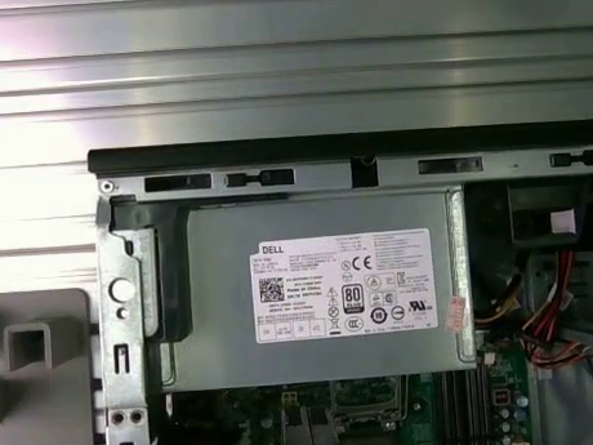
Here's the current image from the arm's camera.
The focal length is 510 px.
Question: camera distance: the spot at pixel x=264, y=303 less than the grey slotted holder located at x=32, y=406?
Answer: yes

Question: Estimate the distance from the camera to the spot at pixel x=204, y=397. (in cm) Digits only.
Answer: 34.4

Question: depth of the spot at pixel x=101, y=181
(in cm) Digits only.
Answer: 20.4

Question: Camera distance of the spot at pixel x=249, y=435 in cm? Digits only.
Answer: 34.6

Question: Give me the difference in range between the spot at pixel x=578, y=32 and the spot at pixel x=275, y=427, the first being farther. (in cm) Digits only.
Answer: 5.3

Question: How far is it from the grey slotted holder located at x=32, y=406 over to the spot at pixel x=264, y=303 in cm? Digits only.
Answer: 24.4

